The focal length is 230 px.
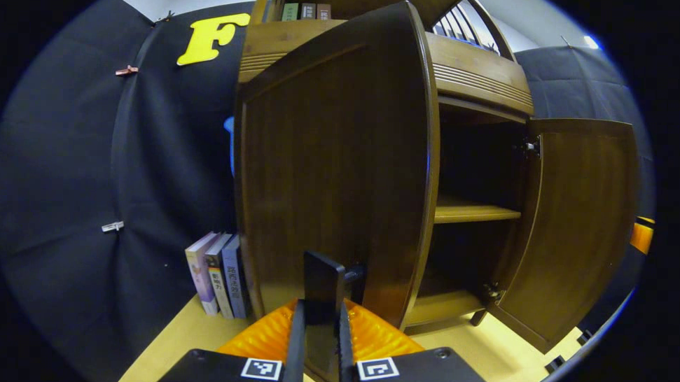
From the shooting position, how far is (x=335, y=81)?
15.0 centimetres

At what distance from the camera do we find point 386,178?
4.96 inches

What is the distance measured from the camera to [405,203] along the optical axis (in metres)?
0.117

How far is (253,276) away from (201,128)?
0.669 metres

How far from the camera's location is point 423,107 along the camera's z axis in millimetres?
102

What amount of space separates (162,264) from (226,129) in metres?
0.737

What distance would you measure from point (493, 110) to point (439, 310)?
1.743 ft

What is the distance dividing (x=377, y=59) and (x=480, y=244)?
607mm

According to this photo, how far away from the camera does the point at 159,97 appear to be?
60.6 centimetres

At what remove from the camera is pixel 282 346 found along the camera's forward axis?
7.3cm

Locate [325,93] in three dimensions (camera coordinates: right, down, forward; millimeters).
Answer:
(-9, -87, 160)

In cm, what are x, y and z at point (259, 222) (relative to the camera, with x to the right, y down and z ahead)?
(-11.0, 4.9, 28.9)

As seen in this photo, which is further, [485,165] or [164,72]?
[164,72]

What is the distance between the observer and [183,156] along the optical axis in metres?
0.689

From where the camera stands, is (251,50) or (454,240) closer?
(251,50)

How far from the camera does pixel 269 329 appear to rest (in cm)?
8.8

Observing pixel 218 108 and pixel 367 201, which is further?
pixel 218 108

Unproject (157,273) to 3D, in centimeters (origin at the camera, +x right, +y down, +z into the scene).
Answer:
(-81.7, 42.0, 69.5)

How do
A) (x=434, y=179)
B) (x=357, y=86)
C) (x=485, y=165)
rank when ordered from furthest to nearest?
(x=485, y=165), (x=357, y=86), (x=434, y=179)

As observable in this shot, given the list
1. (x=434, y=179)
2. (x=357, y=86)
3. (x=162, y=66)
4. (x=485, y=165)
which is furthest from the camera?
(x=162, y=66)

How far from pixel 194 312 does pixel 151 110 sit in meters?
0.869

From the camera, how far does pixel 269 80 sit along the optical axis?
0.222 m

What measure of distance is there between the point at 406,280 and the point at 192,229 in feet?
2.954
